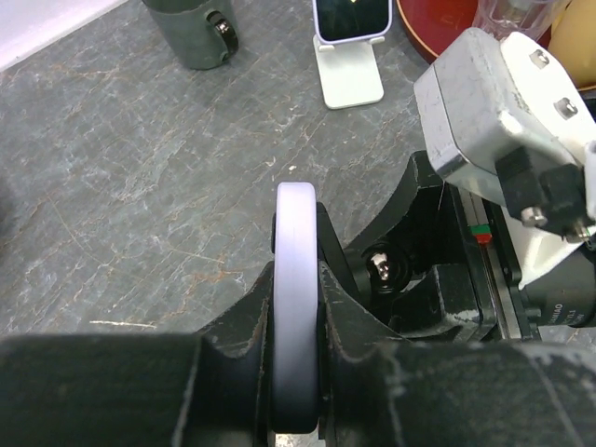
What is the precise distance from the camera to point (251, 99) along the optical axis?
423 mm

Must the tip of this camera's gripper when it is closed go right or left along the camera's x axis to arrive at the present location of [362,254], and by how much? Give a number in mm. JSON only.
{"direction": "right", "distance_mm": 31}

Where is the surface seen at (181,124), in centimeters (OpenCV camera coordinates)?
(-14.2, -11.6, 42.2)

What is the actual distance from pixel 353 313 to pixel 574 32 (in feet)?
1.32

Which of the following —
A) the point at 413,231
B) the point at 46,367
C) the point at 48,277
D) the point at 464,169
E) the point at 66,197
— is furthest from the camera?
the point at 66,197

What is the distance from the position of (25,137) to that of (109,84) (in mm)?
117

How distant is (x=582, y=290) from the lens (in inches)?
5.73

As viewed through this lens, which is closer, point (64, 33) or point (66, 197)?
point (66, 197)

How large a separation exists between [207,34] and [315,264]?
0.37 meters

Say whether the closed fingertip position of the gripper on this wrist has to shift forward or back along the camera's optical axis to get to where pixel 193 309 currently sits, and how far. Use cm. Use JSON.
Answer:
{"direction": "forward", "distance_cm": 20.3}

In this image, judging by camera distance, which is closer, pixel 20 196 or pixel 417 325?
pixel 417 325

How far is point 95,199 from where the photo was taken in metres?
0.40

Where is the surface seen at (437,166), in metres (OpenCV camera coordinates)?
(0.037, -0.016, 0.101)

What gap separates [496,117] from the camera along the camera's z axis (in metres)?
0.09

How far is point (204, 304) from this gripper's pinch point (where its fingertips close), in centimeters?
23.2

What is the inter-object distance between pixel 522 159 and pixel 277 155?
1.067ft

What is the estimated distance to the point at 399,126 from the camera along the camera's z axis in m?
0.40

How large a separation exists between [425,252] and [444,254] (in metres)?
0.02

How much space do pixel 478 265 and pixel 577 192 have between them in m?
0.05

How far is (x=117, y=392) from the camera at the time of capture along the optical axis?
0.03 m

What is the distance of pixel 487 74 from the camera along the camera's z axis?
0.305ft

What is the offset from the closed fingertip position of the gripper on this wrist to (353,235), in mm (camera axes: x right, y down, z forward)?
(51, -8, 212)

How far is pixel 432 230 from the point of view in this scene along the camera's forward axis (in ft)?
0.57

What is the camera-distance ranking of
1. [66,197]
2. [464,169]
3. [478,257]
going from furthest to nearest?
1. [66,197]
2. [478,257]
3. [464,169]

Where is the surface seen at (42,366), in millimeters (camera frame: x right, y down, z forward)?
(-23, 13, 32)

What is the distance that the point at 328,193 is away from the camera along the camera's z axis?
1.239ft

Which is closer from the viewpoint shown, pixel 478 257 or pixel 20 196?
pixel 478 257
